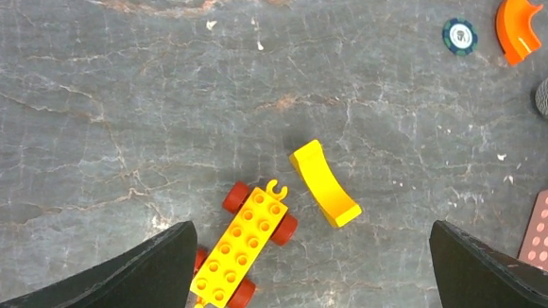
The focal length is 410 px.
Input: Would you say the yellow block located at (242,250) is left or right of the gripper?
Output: Horizontally, the yellow block located at (242,250) is offset from the gripper to the left.
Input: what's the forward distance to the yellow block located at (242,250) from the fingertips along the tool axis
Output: For the fingertips to be even with the yellow block located at (242,250), the arm must advance 8.4 cm.
